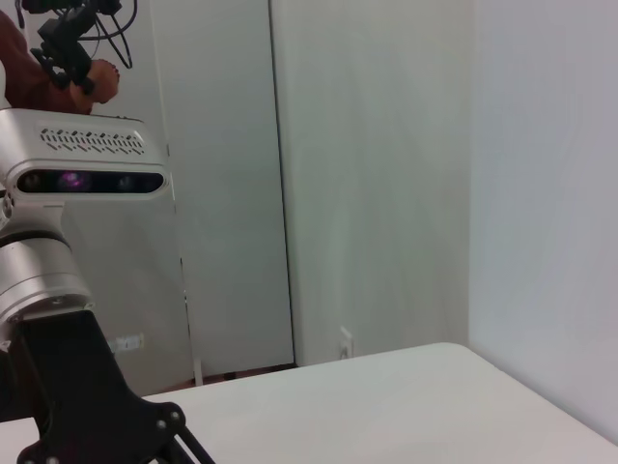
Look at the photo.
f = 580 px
The depth of the spot at (172, 375) is 228 centimetres.
The spot at (51, 429) appears at a camera distance of 33 centimetres.
Relative to the spot at (343, 158), the spot at (255, 328) is further back by 71 centimetres.
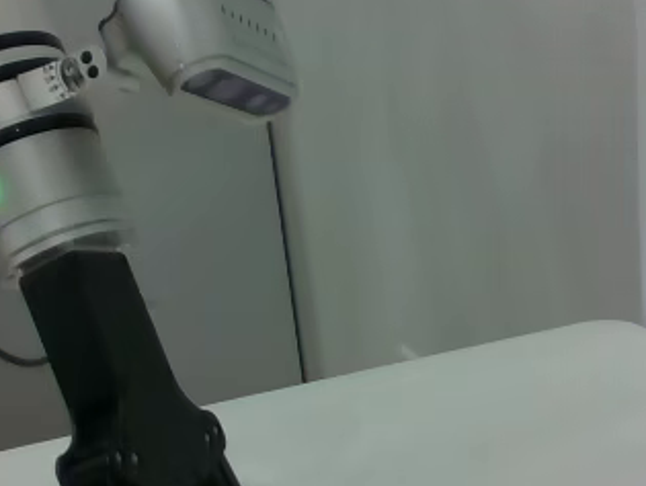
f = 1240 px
The depth of the spot at (380, 60) is 177 centimetres.
The spot at (493, 450) appears at a camera distance of 73 centimetres.
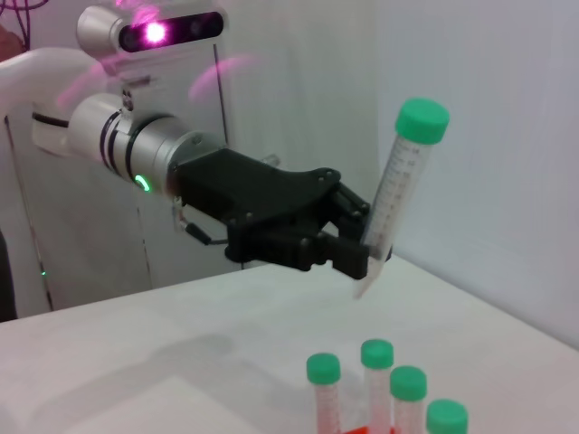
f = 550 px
The depth of the spot at (255, 138) is 198 centimetres.
The spot at (527, 92) appears at a camera distance of 60 centimetres.
